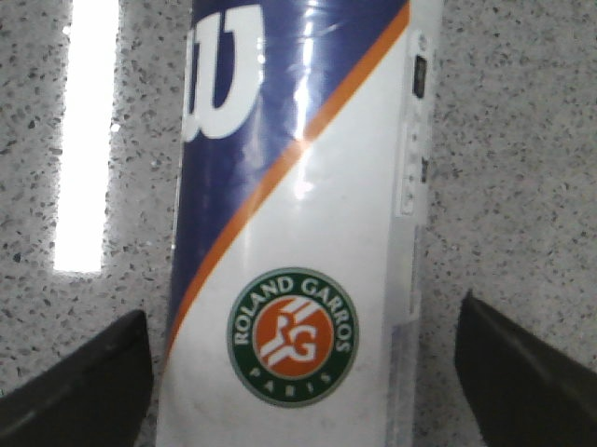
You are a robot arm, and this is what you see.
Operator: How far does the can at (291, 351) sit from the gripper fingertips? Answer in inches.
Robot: 0.7 inches
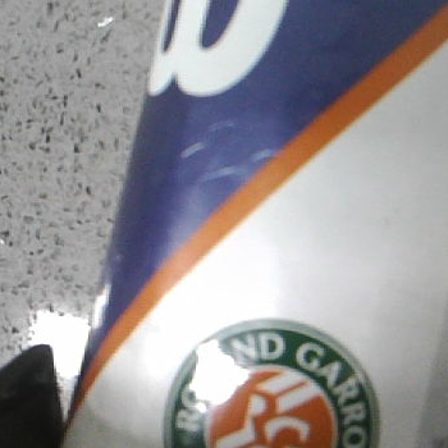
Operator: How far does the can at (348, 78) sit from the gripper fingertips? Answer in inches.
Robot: 2.3 inches
